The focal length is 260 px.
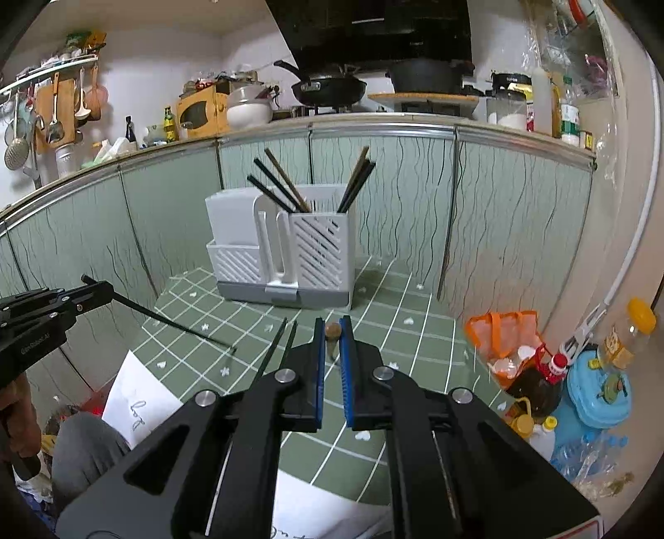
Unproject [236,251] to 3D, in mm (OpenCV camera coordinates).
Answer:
(-147, -21, 387)

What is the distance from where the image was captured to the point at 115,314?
0.636 m

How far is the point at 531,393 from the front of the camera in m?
0.392

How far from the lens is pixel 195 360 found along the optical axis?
1.026 ft

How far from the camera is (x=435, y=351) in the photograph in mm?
313

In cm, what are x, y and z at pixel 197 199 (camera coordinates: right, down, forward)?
(-53.1, -26.3, 90.7)

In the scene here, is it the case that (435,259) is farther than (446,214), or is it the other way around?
(435,259)

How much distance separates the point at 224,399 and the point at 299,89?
1.085 m

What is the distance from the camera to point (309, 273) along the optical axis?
0.381 m

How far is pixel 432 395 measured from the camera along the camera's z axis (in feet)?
0.237

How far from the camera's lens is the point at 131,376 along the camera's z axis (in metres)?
0.270

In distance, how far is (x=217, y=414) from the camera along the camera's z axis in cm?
6.1

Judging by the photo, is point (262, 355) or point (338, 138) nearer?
point (262, 355)

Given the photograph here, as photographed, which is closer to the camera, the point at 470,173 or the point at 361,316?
the point at 361,316

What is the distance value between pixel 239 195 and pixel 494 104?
75.9 centimetres

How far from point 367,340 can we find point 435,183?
507mm

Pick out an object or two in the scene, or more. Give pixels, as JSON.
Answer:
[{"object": "black chopstick", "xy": [174, 326]}]

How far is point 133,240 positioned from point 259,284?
0.626m
